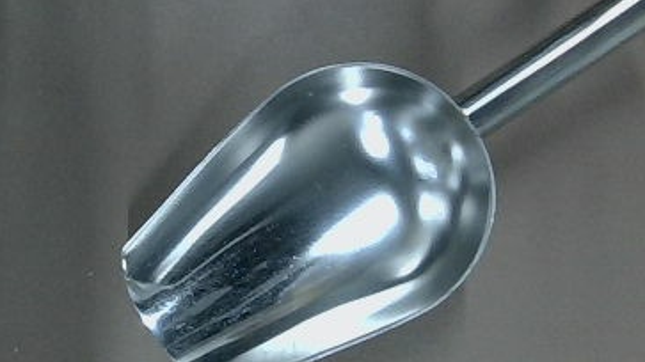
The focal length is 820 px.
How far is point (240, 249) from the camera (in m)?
0.318
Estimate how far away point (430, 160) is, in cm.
31.1
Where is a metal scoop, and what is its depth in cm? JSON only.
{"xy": [311, 224], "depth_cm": 31.8}
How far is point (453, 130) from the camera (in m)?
0.301
